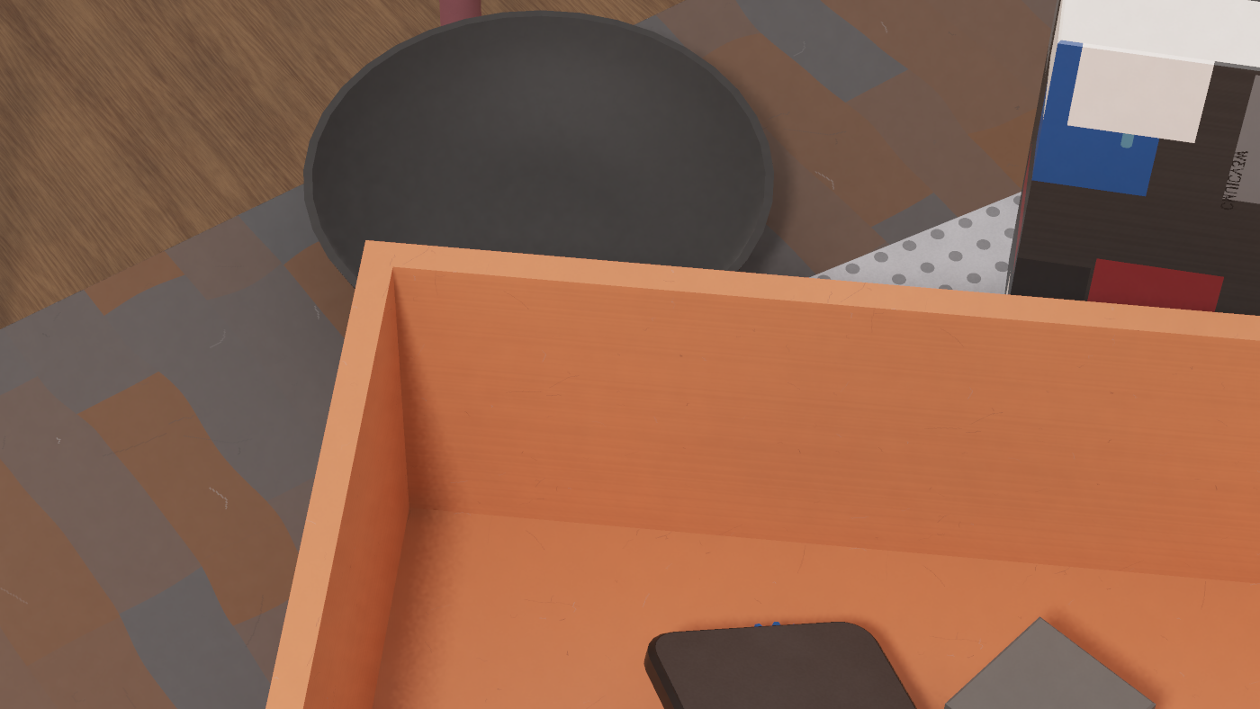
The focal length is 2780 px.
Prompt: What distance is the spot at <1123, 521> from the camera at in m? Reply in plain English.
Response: Estimated at 0.871 m.

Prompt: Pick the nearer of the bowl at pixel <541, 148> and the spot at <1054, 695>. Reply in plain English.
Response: The spot at <1054, 695> is nearer.

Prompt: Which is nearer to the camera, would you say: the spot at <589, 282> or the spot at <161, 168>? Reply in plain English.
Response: The spot at <589, 282>, it seems.

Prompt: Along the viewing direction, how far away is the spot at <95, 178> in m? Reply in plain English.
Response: Depth: 2.063 m.

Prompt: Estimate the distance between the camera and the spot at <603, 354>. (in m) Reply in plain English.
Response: I'd estimate 0.834 m.

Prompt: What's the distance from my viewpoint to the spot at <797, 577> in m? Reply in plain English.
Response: I'd estimate 0.887 m.

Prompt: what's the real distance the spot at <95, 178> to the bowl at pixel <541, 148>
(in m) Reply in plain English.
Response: My estimate is 1.120 m.

